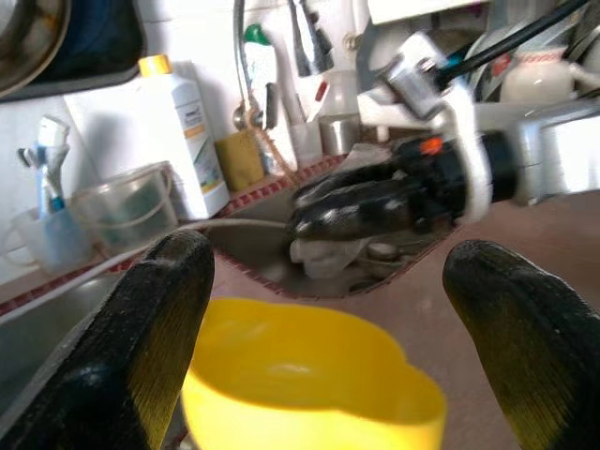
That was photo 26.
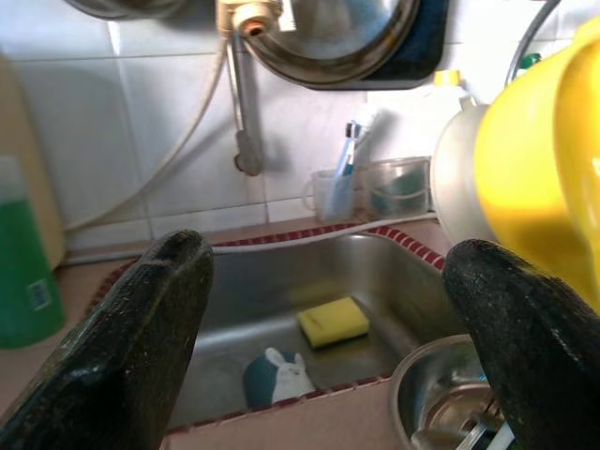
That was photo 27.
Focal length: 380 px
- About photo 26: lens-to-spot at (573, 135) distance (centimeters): 21.9
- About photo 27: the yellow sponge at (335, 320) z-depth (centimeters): 59.0
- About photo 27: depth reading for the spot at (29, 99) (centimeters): 51.6
